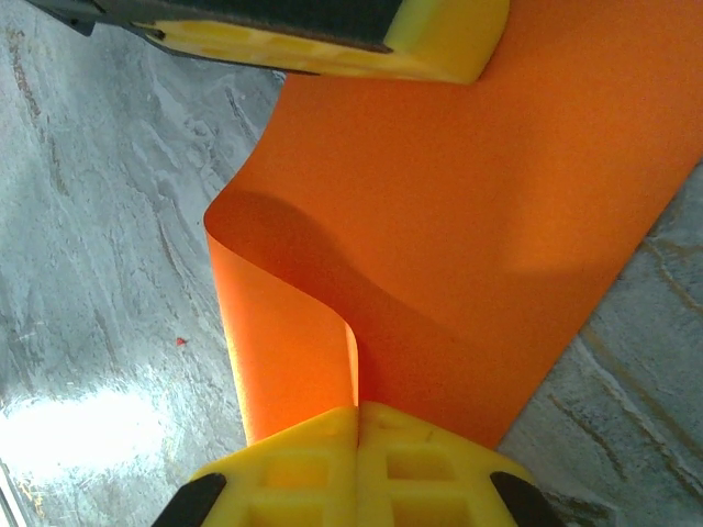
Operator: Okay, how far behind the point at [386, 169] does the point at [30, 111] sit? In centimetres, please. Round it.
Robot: 12
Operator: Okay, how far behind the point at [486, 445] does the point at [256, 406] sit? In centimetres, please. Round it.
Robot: 3
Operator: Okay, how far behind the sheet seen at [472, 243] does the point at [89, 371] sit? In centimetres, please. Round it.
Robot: 10
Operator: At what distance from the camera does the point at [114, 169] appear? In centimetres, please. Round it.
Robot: 18
